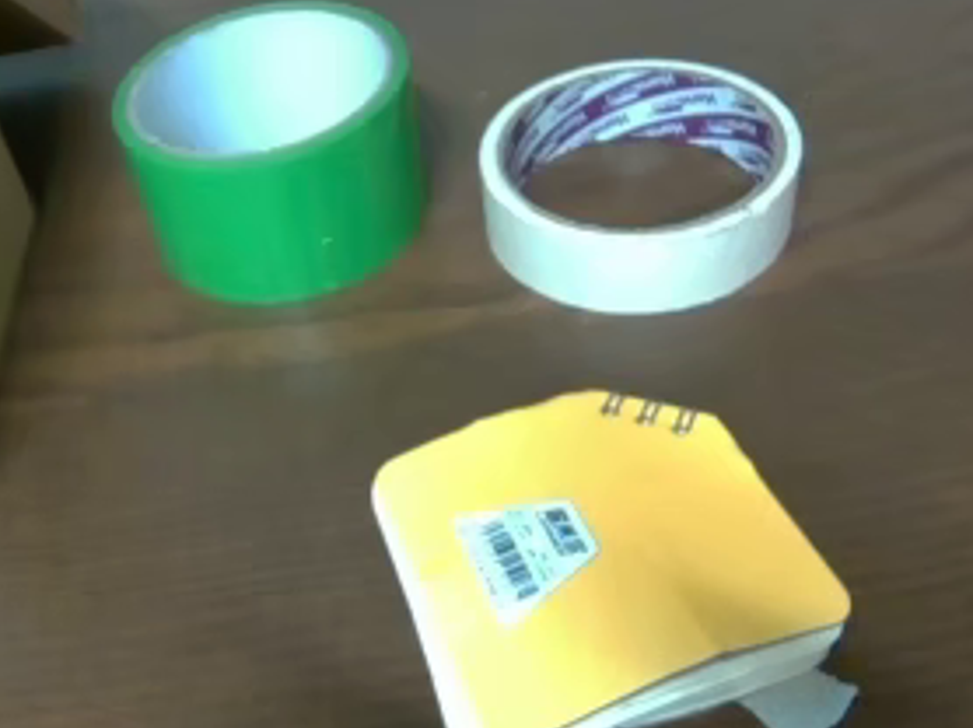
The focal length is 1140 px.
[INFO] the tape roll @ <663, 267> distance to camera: 30 cm
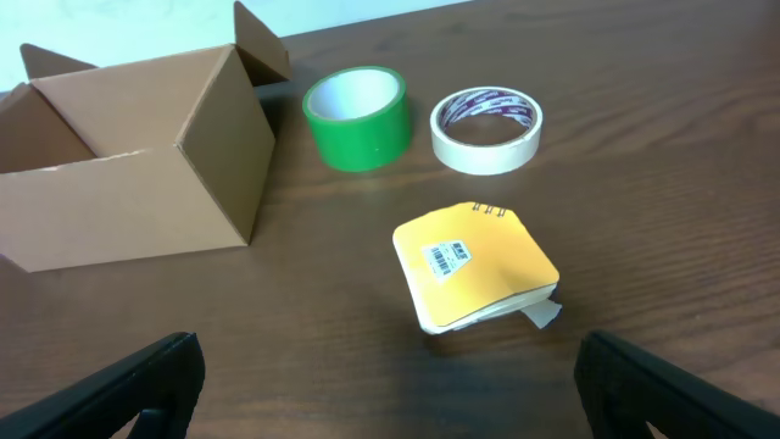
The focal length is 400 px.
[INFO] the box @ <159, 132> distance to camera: 37 cm
